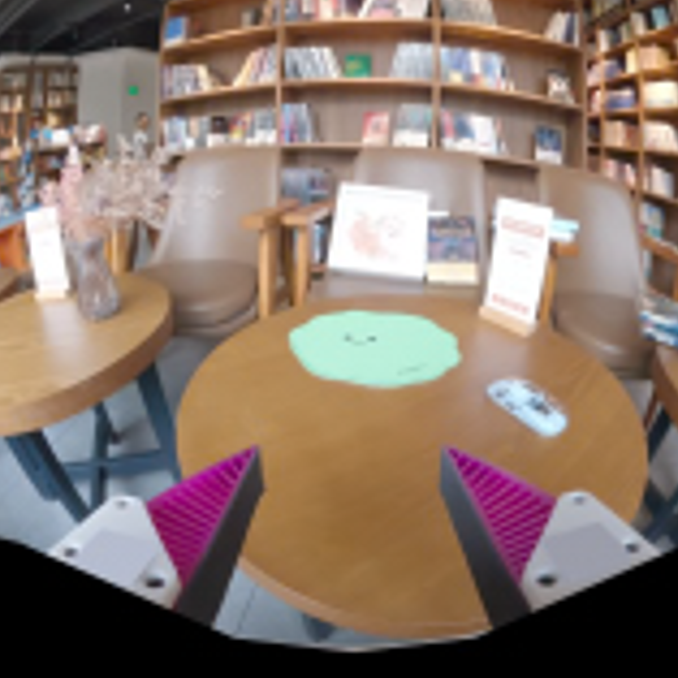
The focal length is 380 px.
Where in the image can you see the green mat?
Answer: 377,347
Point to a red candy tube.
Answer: Not in this picture
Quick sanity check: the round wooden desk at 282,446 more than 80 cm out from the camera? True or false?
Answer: False
